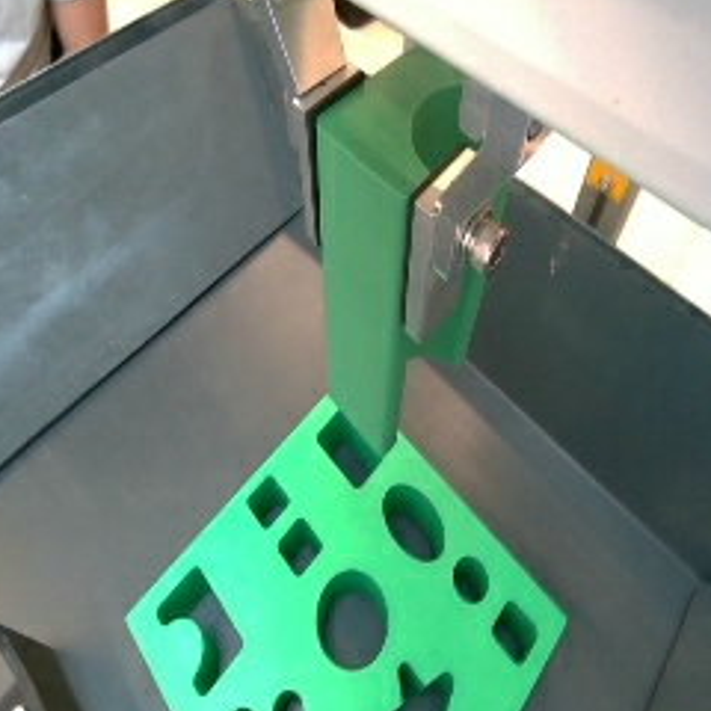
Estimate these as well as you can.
**Question:** Is it the point at column 383, row 194 or the point at column 194, row 197 that's closer to the camera?
**Answer:** The point at column 383, row 194

**Question:** Which one's nearer, the point at column 602, row 626 or the point at column 37, row 425?
**Answer:** The point at column 602, row 626

**Question:** Who is nearer to the camera, the point at column 484, row 182 or the point at column 596, row 407?
**Answer:** The point at column 484, row 182

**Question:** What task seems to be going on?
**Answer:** Inserting a block into a shape board

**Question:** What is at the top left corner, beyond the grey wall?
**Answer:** Person

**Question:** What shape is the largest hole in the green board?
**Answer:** The largest hole is an oval.

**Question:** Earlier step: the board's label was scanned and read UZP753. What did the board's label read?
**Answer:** It read UZP753

